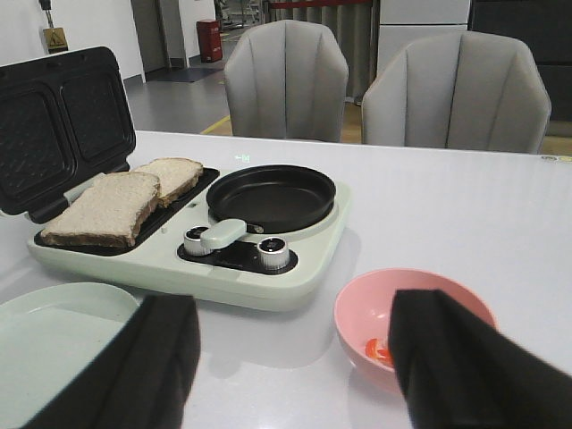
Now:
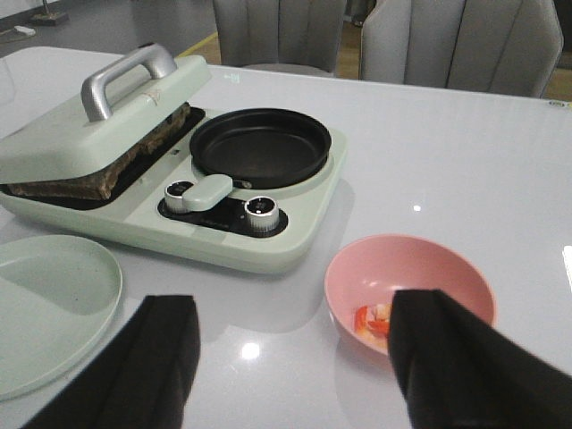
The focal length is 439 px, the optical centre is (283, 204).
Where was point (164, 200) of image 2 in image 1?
[183, 245]
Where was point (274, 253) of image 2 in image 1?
[286, 287]
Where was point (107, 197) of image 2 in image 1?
[132, 244]
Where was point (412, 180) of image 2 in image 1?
[415, 228]
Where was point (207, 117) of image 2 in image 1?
[222, 175]
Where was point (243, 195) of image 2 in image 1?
[256, 238]
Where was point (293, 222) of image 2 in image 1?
[303, 261]
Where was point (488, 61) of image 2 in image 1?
[483, 126]
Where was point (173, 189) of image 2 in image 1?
[192, 234]
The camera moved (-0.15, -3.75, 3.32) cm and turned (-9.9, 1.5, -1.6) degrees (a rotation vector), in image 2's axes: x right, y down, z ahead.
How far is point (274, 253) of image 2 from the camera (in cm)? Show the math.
Same point in image 1: (286, 287)
Lens distortion: small
Without the rotation = (286, 287) rotated by (9.9, -1.5, 1.6) degrees = (273, 210)
Shift in y = 210 - 253 = -43 px
Pixels from centre = 210 - 204 = 6 px
Depth = (focal length * move down - pixels from centre * move ahead) / shift = (439 * (-3.75) - 6 * 3.32) / (-43) = (-1646.25 - 19.92) / (-43) = -1666.17 / (-43) = 38.7 cm
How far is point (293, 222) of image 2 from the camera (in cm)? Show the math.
Same point in image 1: (303, 261)
Lens distortion: small
Without the rotation = (303, 261) rotated by (9.9, -1.5, 1.6) degrees = (291, 185)
Shift in y = 185 - 222 = -37 px
Pixels from centre = 185 - 204 = -19 px
Depth = (focal length * move down - pixels from centre * move ahead) / shift = (439 * (-3.75) - (-19) * 3.32) / (-37) = (-1646.25 - (-63.08)) / (-37) = -1583.17 / (-37) = 42.8 cm
